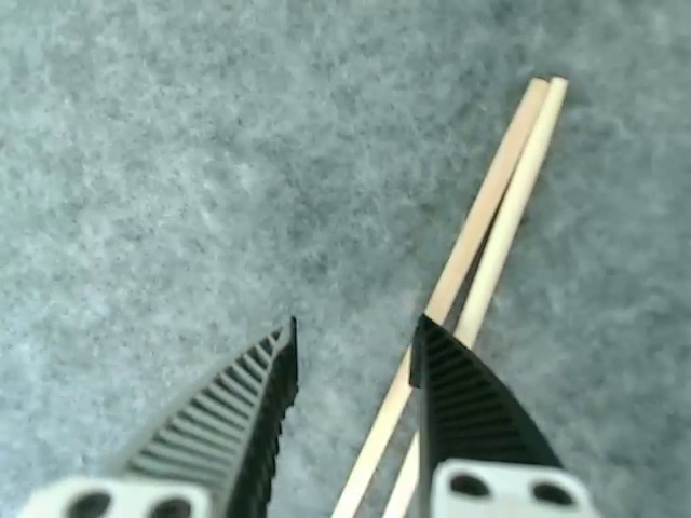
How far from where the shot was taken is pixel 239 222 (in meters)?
0.15

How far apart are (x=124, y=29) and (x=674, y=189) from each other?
0.16m

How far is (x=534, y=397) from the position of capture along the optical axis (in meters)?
0.15

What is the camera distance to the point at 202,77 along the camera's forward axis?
0.464 ft

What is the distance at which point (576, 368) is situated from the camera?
0.14 metres

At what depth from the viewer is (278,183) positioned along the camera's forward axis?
0.14 m

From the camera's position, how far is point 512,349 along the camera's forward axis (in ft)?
0.47

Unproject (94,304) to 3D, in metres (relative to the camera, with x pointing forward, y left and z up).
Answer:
(0.159, 0.081, -0.014)

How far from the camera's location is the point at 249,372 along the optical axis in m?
0.11

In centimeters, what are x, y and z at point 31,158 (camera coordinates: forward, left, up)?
(15.1, 9.7, 3.2)

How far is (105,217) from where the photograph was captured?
0.501 ft

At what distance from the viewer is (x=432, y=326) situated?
0.409 feet

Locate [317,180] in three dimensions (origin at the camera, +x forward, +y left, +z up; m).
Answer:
(0.143, 0.008, 0.024)

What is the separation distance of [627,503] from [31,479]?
198 millimetres

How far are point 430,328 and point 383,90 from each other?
67 mm

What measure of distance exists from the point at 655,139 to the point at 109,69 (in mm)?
154

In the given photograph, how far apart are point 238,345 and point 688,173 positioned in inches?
5.35

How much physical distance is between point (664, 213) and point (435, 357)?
0.08 metres
